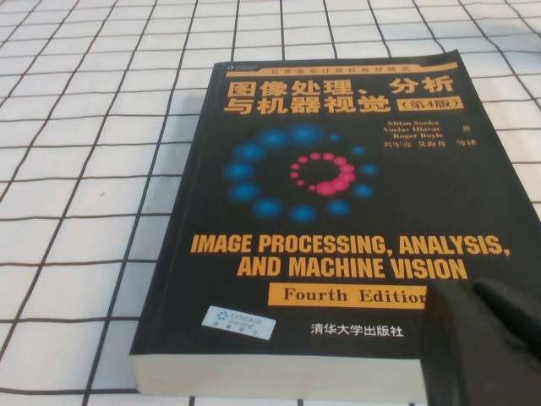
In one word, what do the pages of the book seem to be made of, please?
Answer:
Paper
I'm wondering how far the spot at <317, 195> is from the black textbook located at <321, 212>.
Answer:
14 mm
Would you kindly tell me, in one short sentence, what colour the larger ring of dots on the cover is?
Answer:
The larger ring of dots is blue.
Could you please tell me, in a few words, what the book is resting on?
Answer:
A surface with a grid pattern
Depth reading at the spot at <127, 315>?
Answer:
281 mm
